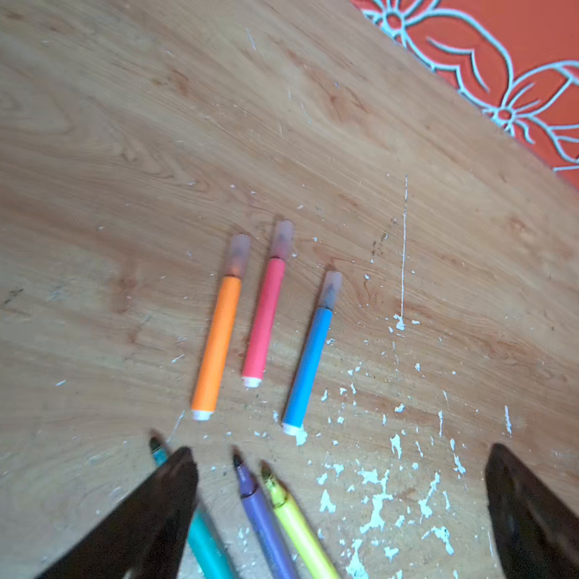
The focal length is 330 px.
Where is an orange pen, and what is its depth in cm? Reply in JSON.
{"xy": [219, 345], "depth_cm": 24.2}
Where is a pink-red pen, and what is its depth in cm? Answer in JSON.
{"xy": [264, 321], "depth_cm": 26.2}
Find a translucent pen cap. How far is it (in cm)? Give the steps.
Pixel: (239, 256)
Opposite edges: (234, 276), (242, 233)
Span in the image = √((242 - 234)² + (276 - 233)²) = 44 px
Real span ≈ 3.7 cm
Depth = focal length × real span / span in the image = 330 × 3.7 / 44 = 27.8 cm
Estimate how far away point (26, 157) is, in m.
0.225
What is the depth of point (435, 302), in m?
0.368
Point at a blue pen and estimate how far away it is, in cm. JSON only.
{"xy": [310, 365], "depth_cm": 26.9}
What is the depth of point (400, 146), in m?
0.405
